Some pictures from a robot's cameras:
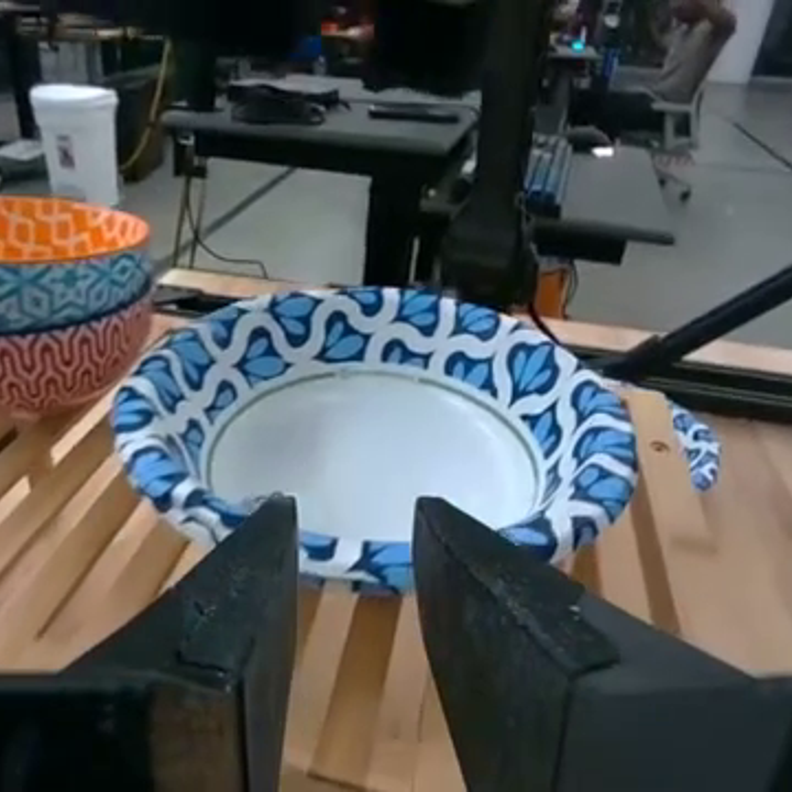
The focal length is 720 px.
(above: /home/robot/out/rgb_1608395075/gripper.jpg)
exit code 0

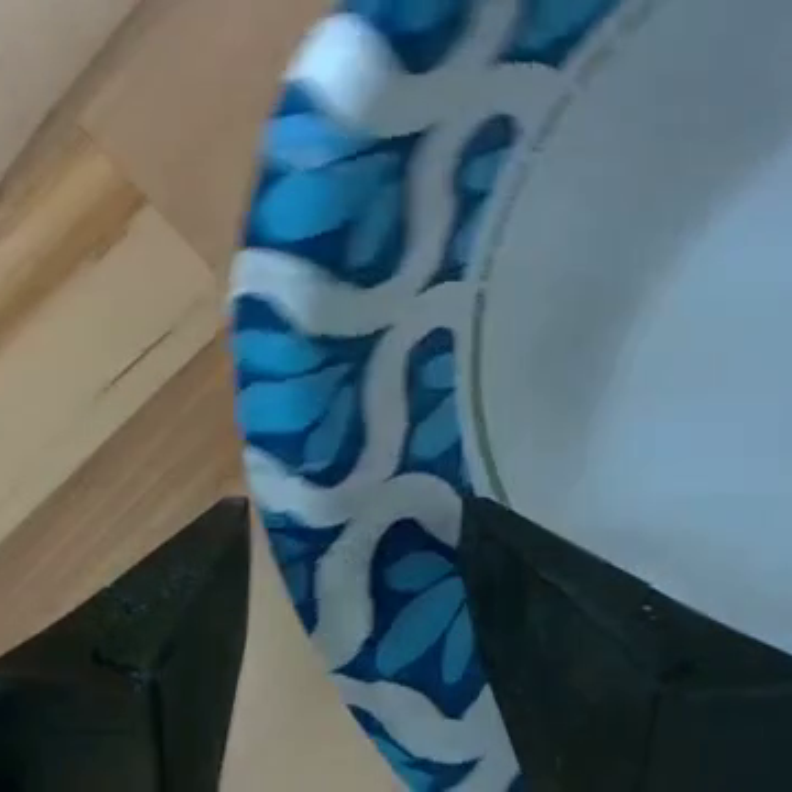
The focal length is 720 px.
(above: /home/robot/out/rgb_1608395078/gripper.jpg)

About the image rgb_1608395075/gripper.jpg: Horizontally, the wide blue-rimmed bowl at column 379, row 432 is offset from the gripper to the right.
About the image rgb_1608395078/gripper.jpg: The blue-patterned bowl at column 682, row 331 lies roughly 6 cm from the fingertips.
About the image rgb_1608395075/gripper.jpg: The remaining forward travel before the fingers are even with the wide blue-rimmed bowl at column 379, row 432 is 18 cm.
